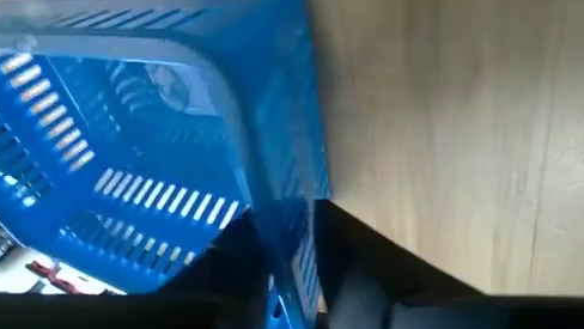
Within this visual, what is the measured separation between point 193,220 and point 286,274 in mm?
100

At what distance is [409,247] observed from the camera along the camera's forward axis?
15.2 cm

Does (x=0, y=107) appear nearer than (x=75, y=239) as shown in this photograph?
Yes

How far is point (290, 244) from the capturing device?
92 mm

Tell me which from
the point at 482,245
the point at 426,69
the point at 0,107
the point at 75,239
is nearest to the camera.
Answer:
the point at 426,69

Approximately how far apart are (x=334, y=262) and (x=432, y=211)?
0.203 ft

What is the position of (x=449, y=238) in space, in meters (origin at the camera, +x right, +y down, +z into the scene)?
(0.054, 0.026, 0.139)

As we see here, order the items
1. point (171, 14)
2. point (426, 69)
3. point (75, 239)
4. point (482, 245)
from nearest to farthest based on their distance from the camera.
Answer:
1. point (171, 14)
2. point (426, 69)
3. point (482, 245)
4. point (75, 239)

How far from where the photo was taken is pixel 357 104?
0.12 metres

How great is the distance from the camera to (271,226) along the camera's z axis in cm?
8.1

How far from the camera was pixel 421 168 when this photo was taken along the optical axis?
123 mm

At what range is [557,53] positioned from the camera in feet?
0.28

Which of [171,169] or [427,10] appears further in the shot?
[171,169]

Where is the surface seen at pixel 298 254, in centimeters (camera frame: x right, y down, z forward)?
(0.1, 2.3, 10.1)

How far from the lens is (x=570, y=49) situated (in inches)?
3.32

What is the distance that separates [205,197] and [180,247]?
27 millimetres

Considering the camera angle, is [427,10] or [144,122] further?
[144,122]

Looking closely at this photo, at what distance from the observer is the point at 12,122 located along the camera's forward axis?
166mm

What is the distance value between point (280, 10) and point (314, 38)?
22 mm

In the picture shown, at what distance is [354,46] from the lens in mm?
104

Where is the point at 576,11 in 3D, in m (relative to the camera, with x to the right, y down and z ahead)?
(0.056, -0.030, 0.079)

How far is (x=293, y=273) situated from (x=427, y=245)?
71 mm

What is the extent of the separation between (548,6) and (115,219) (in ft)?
0.62
